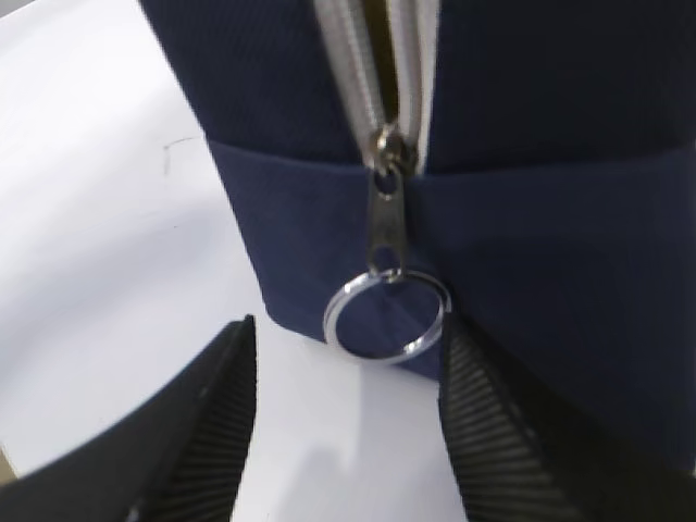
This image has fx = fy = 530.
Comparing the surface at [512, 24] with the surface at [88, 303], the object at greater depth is the surface at [88, 303].
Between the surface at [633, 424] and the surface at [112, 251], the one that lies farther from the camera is the surface at [112, 251].
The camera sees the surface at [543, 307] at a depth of 12.4 centimetres.
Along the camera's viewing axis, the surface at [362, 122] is 10.4 centimetres out.
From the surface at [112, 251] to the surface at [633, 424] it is 23.8 centimetres.
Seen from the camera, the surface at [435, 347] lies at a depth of 15.4 centimetres.
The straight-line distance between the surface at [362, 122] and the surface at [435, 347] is 7.7 centimetres.
